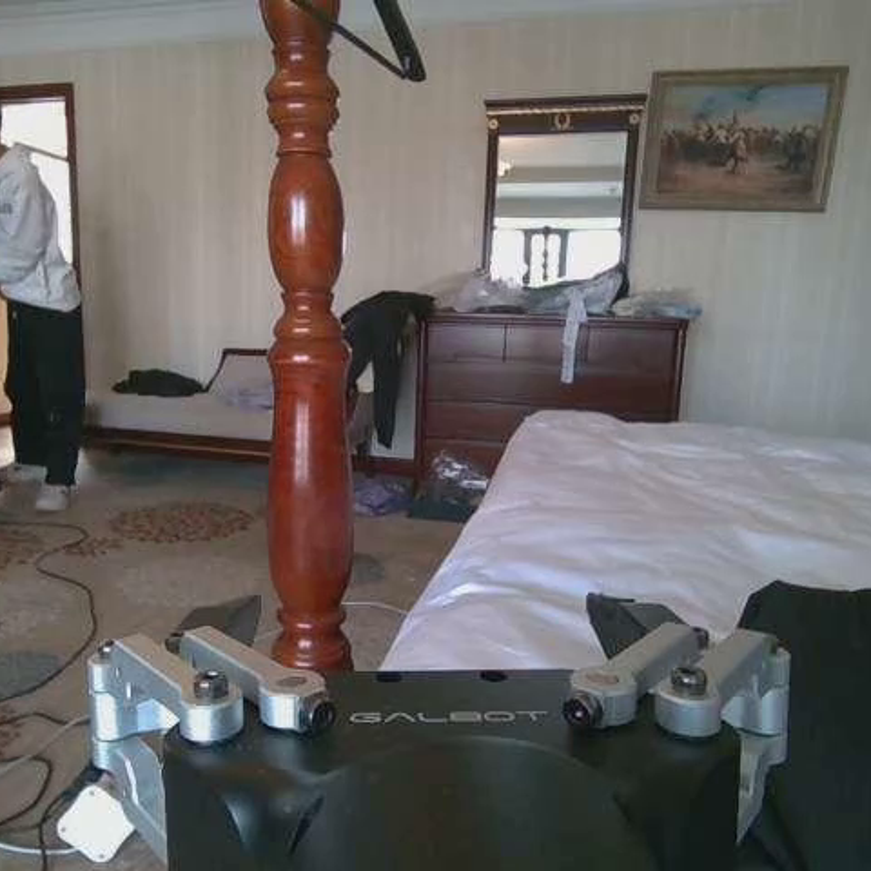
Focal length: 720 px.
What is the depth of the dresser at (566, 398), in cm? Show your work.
Real size ≈ 114.5 cm
Opposite edges: (417, 395), (678, 401)
Size in pixels = √((678 - 417)² + (401 - 395)²) = 261 px
Distance = focal length × real size / size in pixels = 720 × 114.5 / 261 = 315.9 cm
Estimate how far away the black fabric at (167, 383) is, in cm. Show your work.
Real size ≈ 42.7 cm
Opposite edges: (124, 380), (202, 386)
Size in pixels = √((202 - 124)² + (386 - 380)²) = 78 px
Distance = focal length × real size / size in pixels = 720 × 42.7 / 78 = 394.2 cm
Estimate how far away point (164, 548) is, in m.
2.571
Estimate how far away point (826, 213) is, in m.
3.206
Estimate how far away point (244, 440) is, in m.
3.271
